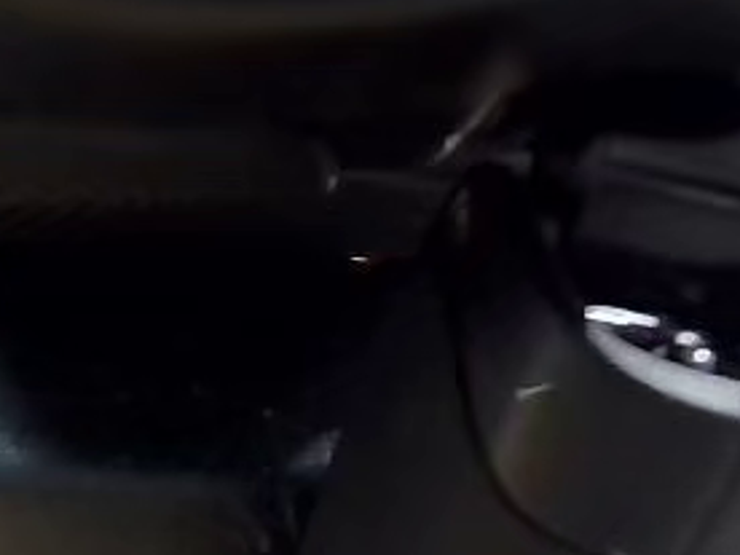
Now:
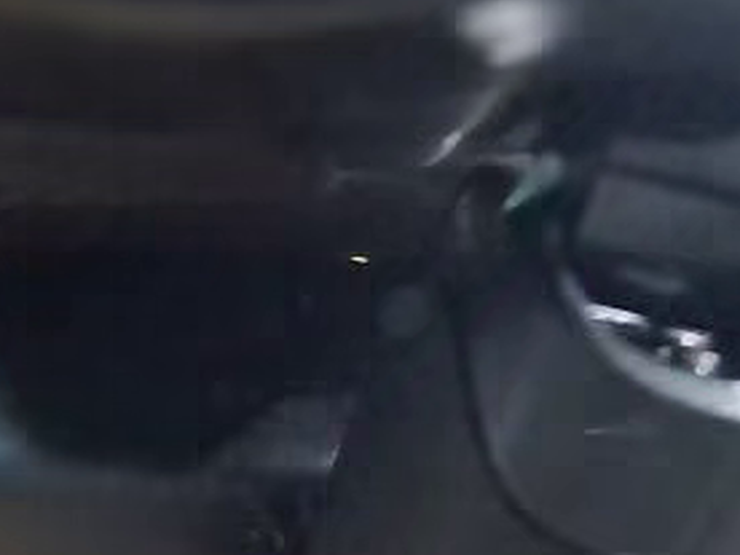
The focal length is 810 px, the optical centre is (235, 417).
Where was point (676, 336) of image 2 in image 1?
on the gripper
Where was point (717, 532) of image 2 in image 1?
on the gripper
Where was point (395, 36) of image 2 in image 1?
on the gripper
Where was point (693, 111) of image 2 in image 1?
on the gripper
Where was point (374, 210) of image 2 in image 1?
on the gripper
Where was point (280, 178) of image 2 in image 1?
on the gripper
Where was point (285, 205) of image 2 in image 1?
on the gripper
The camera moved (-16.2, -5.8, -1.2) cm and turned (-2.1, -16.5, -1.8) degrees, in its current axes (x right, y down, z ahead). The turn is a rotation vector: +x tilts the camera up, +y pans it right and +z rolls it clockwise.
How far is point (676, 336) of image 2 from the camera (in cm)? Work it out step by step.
In image 1: it moves with the camera, so can't triangulate
Estimated depth ≈ 5.8 cm
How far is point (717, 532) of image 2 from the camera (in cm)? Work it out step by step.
In image 1: it moves with the camera, so can't triangulate
Estimated depth ≈ 5.8 cm
